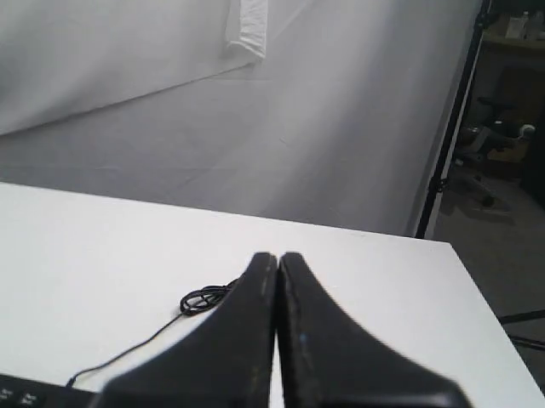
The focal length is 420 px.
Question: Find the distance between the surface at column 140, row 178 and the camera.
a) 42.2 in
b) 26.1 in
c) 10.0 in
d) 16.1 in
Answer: a

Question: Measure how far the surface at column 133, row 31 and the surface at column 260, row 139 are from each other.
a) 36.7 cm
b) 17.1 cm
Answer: a

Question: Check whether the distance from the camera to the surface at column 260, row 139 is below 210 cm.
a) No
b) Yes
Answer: b

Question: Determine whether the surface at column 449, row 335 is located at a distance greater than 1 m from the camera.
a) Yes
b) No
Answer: b

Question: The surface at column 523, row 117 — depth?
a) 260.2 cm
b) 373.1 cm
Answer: a

